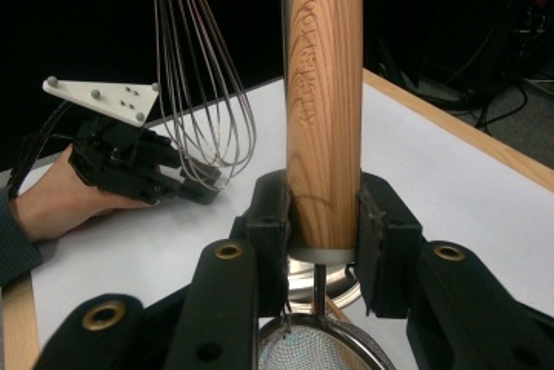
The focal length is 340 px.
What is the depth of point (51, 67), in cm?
103.8
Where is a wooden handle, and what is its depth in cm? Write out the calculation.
Pixel: (325, 22)
Edge pixels: (288, 125), (360, 125)
Size in pixels = 360 - 288 = 72 px
Physical size ≈ 2.1 cm
Depth = focal length * physical size / size in pixels = 340 * 2.1 / 72 = 9.9 cm
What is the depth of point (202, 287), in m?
0.061
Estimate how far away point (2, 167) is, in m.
1.154
